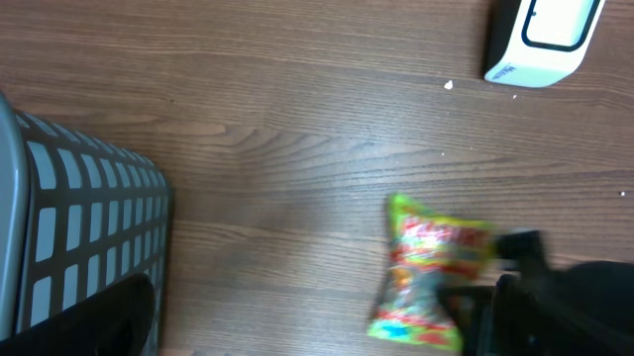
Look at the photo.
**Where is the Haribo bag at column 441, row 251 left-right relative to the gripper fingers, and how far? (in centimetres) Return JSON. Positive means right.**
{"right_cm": 15.5}

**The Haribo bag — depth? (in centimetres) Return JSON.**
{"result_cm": 40.8}

